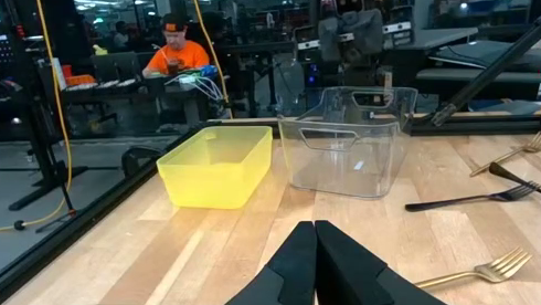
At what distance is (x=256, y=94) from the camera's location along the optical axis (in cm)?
325.7

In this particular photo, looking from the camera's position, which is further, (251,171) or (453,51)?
(453,51)

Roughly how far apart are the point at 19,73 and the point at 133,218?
2.11m

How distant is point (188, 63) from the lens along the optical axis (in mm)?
2573

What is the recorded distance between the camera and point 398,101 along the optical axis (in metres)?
0.60

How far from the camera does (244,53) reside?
312.7 centimetres

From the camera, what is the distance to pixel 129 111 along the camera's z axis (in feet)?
11.69

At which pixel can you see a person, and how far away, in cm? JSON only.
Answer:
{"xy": [178, 55], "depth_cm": 255.7}

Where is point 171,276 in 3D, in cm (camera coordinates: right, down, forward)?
(-10.3, 13.0, 36.8)

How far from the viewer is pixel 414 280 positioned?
32.8 cm

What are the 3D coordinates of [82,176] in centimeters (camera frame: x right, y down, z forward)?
(-159.8, 20.4, 304.6)

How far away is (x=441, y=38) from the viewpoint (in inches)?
45.78

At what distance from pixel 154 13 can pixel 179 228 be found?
130.73 inches

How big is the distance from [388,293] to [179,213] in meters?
0.46

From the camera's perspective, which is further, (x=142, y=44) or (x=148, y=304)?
(x=142, y=44)

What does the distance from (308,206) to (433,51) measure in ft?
2.66

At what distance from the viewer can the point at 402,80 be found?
1.01 metres

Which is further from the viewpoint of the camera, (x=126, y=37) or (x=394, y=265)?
(x=126, y=37)
